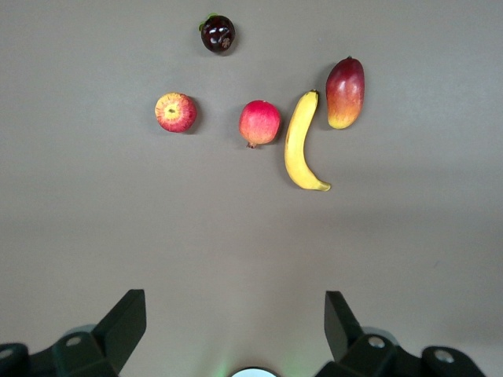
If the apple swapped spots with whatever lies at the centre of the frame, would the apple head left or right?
right

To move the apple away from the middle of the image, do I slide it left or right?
left

